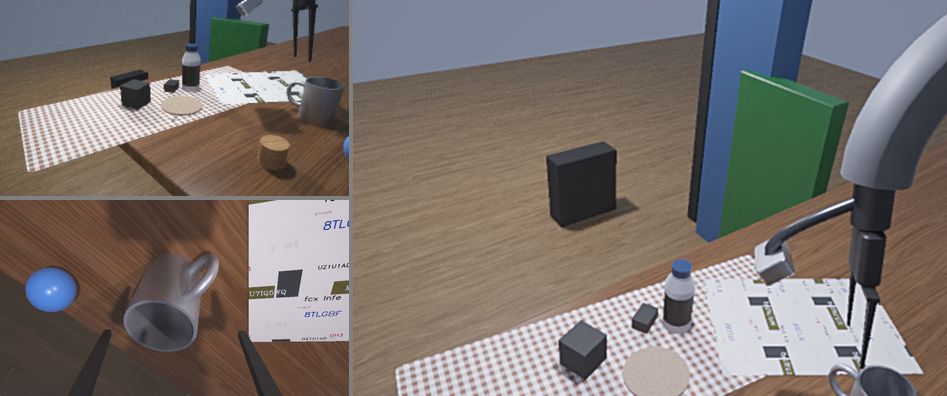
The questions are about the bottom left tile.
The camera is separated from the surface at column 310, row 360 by 31.6 cm.
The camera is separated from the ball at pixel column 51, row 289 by 24.3 cm.
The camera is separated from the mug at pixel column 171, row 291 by 18.9 cm.
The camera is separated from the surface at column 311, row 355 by 30.8 cm.
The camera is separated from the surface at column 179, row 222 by 21.6 cm.
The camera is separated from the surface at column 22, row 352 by 237.5 cm.
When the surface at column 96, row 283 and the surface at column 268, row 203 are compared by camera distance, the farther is the surface at column 96, row 283.
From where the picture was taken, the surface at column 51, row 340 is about 212.6 cm away.
